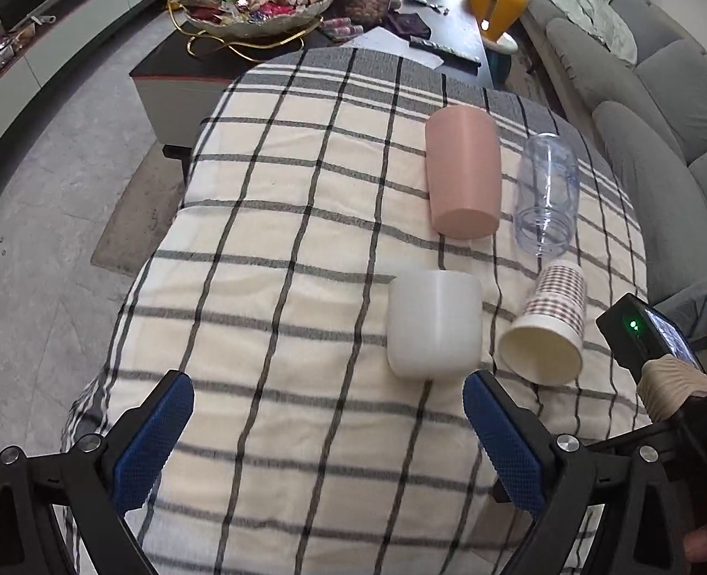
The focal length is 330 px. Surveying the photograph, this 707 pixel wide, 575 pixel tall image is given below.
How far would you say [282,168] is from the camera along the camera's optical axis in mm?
287

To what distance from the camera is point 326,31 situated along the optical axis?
513 millimetres

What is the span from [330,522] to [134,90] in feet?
4.820

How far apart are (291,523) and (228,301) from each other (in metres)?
0.174

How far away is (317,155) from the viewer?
29.7 cm

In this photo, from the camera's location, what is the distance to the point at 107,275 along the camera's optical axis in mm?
699

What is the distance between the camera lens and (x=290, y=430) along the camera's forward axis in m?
0.217

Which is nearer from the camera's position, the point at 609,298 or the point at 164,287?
the point at 164,287

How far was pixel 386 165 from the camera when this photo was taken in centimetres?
30.7

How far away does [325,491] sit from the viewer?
0.676ft

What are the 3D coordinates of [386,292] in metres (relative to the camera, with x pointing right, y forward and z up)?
(0.026, 0.263, -0.004)

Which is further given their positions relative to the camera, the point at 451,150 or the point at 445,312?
the point at 451,150

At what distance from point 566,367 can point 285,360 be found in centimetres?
21.6

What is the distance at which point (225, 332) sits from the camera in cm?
23.2

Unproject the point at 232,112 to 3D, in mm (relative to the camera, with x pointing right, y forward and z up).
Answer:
(-126, 303, 186)

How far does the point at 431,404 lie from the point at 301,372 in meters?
0.101

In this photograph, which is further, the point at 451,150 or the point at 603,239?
the point at 603,239

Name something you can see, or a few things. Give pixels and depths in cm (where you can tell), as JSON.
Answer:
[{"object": "checked cloth", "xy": [289, 248], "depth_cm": 26.2}, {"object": "low TV cabinet", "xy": [7, 96]}, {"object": "clear plastic cup", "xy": [547, 194]}, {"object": "houndstooth paper cup", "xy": [549, 329], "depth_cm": 20.5}, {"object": "pink cup", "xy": [465, 172], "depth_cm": 24.9}, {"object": "dark coffee table", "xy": [452, 28], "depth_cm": 62.8}]
